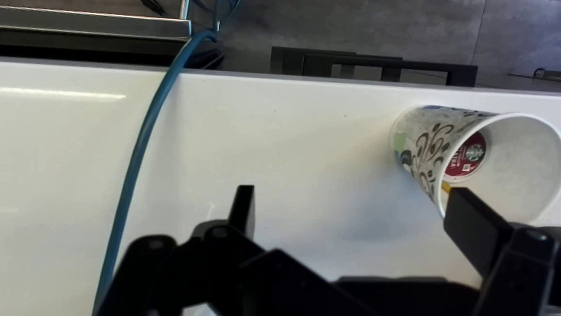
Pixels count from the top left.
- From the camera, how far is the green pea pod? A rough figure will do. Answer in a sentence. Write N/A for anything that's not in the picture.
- N/A
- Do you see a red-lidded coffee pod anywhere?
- yes
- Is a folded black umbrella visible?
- no
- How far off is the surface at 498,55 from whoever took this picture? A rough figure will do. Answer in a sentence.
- The estimated depth of the surface at 498,55 from the camera is 1.23m.
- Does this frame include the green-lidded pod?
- no
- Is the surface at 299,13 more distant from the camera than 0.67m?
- yes
